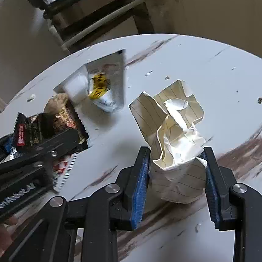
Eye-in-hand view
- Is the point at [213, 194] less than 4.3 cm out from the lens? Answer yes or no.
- No
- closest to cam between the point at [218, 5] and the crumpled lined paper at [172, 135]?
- The crumpled lined paper at [172, 135]
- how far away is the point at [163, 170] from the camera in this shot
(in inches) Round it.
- 4 in
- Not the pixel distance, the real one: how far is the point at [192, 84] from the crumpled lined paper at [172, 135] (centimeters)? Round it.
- 8 cm
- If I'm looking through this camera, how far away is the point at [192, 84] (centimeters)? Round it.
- 17 cm
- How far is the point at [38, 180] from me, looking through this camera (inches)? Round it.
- 4 in
